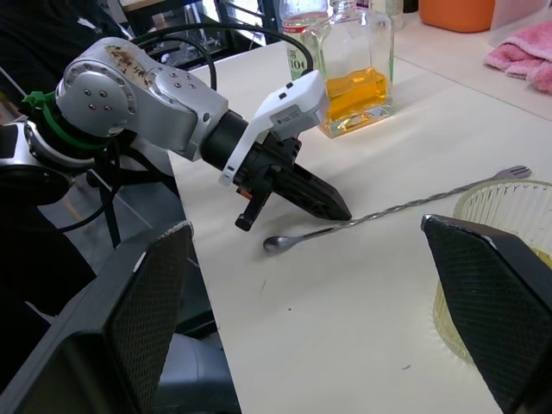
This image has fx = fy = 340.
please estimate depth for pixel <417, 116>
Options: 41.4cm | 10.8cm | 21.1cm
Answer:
41.4cm
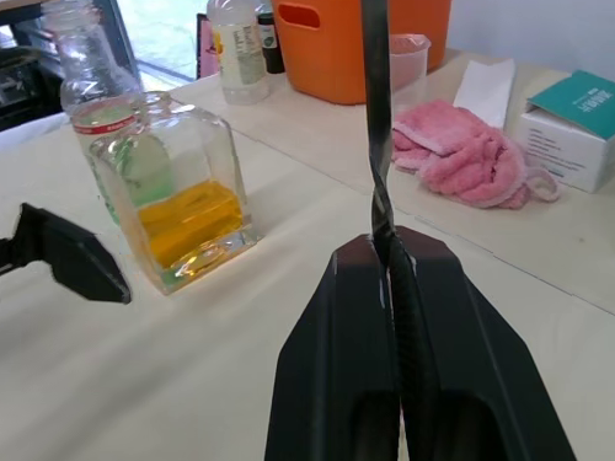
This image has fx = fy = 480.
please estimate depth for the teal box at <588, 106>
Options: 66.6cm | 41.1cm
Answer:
41.1cm
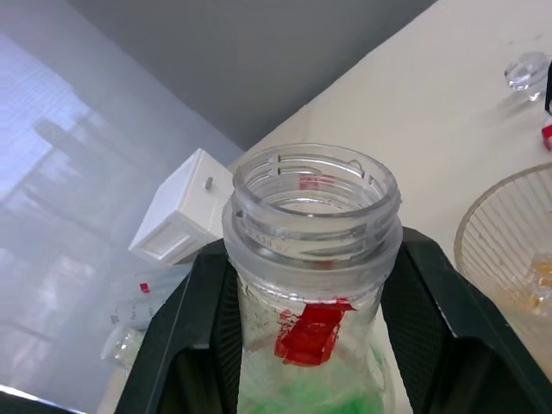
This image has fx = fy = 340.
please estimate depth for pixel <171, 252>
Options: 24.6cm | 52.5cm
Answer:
52.5cm
